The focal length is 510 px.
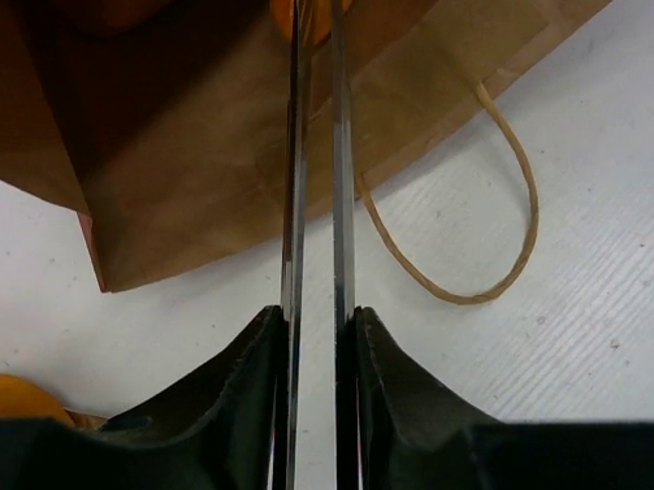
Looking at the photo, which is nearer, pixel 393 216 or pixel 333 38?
pixel 333 38

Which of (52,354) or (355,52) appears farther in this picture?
(52,354)

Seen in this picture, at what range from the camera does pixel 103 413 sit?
272 millimetres

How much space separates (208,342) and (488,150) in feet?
0.579

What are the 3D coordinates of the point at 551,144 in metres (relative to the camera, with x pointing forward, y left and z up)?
(0.254, -0.116, 0.052)

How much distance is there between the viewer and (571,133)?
0.830 ft

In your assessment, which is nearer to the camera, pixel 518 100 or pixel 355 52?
pixel 355 52

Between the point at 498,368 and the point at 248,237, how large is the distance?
0.139 m

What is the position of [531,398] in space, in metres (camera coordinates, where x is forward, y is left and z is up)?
(0.240, -0.098, -0.074)

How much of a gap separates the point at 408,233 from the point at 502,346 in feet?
0.237

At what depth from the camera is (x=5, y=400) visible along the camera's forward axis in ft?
0.859

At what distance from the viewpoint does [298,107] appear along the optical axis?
246 millimetres

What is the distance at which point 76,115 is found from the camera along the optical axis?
0.256m

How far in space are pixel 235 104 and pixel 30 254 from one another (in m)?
0.146

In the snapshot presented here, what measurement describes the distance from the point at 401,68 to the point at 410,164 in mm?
53

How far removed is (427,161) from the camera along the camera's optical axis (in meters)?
0.263

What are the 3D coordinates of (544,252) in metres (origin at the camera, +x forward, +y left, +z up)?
(0.248, -0.109, -0.004)

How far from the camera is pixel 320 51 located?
0.240 metres

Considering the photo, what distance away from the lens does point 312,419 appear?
0.255 metres

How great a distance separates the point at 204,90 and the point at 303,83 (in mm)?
52

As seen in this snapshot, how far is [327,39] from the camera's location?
23.9 cm
